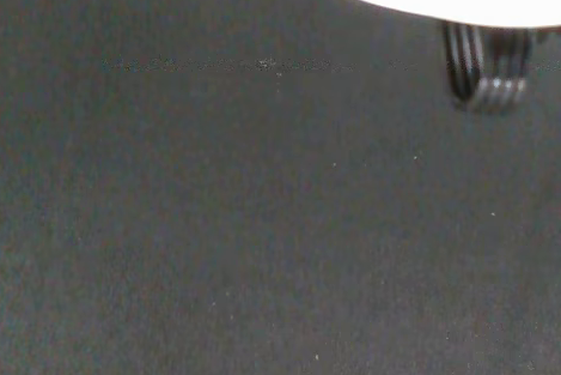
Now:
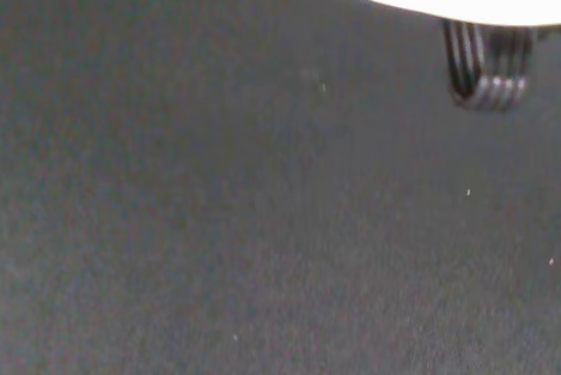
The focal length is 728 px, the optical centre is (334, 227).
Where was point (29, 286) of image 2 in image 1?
[19, 271]
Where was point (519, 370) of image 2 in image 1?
[471, 322]
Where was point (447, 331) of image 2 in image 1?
[405, 290]
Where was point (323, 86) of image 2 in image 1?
[281, 75]
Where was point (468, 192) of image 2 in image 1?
[415, 163]
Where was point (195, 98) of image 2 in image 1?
[166, 91]
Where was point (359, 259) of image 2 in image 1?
[322, 229]
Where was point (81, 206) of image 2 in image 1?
[66, 194]
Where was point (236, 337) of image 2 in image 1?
[213, 307]
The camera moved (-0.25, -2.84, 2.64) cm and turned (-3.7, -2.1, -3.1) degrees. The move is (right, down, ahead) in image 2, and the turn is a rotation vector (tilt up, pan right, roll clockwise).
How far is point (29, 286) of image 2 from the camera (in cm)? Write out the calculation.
Match in image 1: (19, 271)
Lens distortion: small
Corrected for the turn = (19, 271) rotated by (3.7, 2.1, 3.1) degrees = (50, 208)
Disparity in y = 208 - 286 = -78 px
Pixels from centre = 208 - 227 = -19 px
Depth = (focal length · move down - pixels from centre · move ahead) / disparity = (728 · (-2.84) - (-19) · 2.64) / (-78) = (-2067.52 - (-50.16)) / (-78) = -2017.36 / (-78) = 25.9 cm
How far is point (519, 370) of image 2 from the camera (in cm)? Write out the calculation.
Match in image 1: (471, 322)
Lens distortion: small
Corrected for the turn = (471, 322) rotated by (3.7, 2.1, 3.1) degrees = (494, 283)
Disparity in y = 283 - 370 = -87 px
Pixels from centre = 283 - 227 = 56 px
Depth = (focal length · move down - pixels from centre · move ahead) / disparity = (728 · (-2.84) - 56 · 2.64) / (-87) = (-2067.52 - 147.84) / (-87) = -2215.36 / (-87) = 25.5 cm
